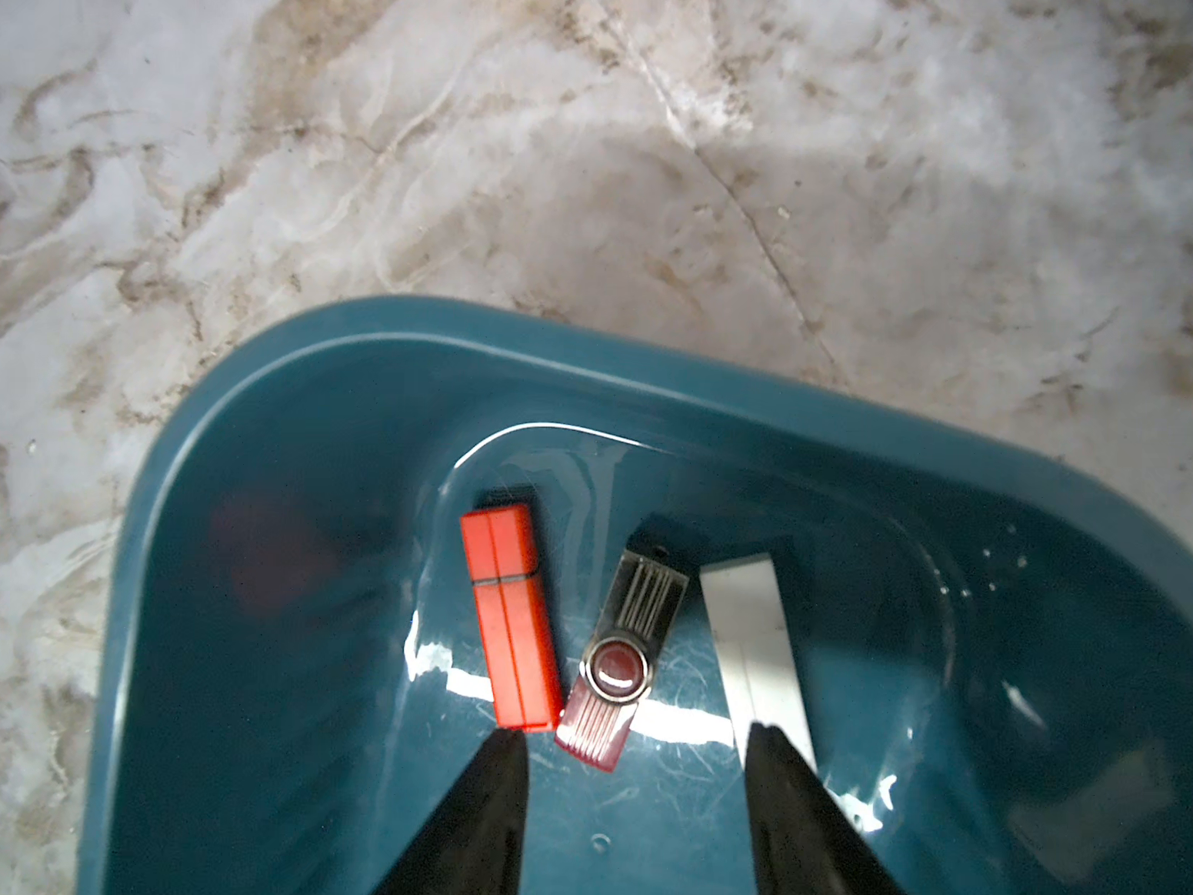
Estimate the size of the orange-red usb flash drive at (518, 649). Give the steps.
Physical size ≈ 5.4 cm
Edges: (493, 509), (533, 731)
Apparent size = √((533 - 493)² + (731 - 509)²) = 226 px
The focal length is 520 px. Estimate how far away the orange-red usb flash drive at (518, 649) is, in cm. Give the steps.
Distance from the camera = focal length · physical size / apparent size = 520 · 5.4 / 226 = 12.4 cm
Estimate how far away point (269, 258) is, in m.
0.142
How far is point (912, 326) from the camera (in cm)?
12.1
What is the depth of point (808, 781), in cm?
7.8
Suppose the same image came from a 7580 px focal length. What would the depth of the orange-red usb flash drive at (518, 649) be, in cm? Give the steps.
Distance from the camera = focal length · physical size / apparent size = 7580 · 5.4 / 226 = 181.1 cm
